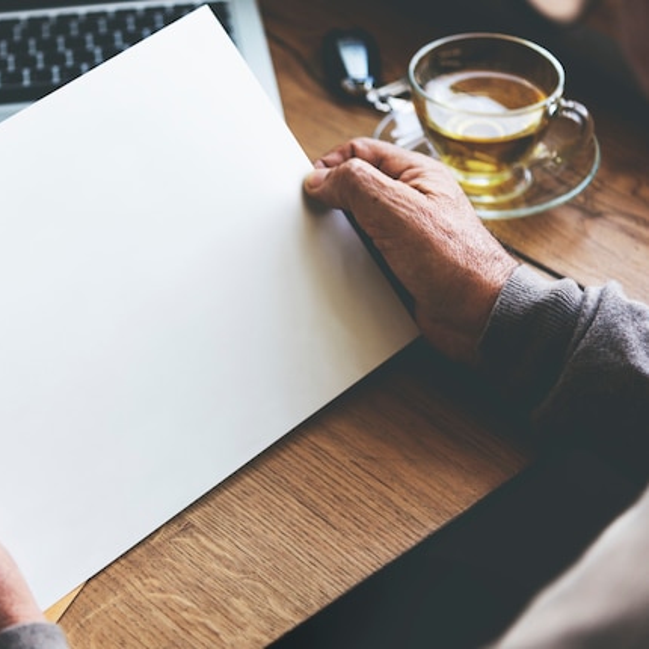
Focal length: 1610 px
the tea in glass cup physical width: 0.09 m
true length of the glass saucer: 0.13 m
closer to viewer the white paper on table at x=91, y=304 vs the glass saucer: the white paper on table
